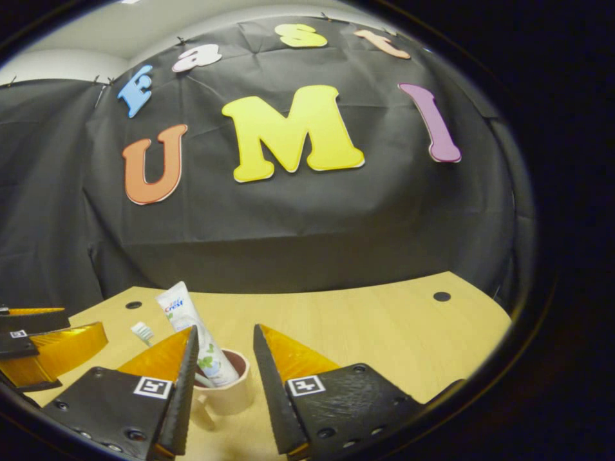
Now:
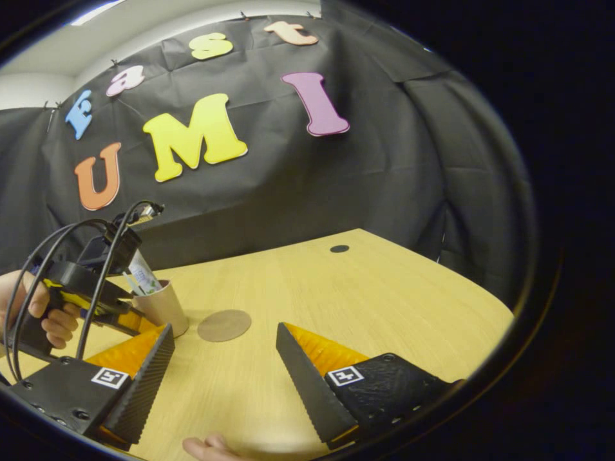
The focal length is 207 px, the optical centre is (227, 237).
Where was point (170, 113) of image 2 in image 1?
[262, 97]
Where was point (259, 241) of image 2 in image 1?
[357, 278]
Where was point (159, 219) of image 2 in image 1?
[234, 232]
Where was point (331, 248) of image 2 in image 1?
[434, 295]
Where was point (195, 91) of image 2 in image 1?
[291, 78]
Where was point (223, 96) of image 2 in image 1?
[332, 89]
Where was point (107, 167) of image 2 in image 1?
[167, 153]
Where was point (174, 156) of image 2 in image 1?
[264, 151]
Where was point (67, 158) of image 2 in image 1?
[115, 137]
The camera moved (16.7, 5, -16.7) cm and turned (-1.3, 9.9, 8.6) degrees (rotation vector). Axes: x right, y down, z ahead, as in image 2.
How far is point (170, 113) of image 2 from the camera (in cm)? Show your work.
Same point in image 1: (262, 97)
Lens distortion: too large to triangulate
Depth by eye ≈ 65.2 cm
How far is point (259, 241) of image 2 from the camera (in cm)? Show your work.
Same point in image 1: (357, 278)
Lens distortion: too large to triangulate
Depth by eye ≈ 68.7 cm
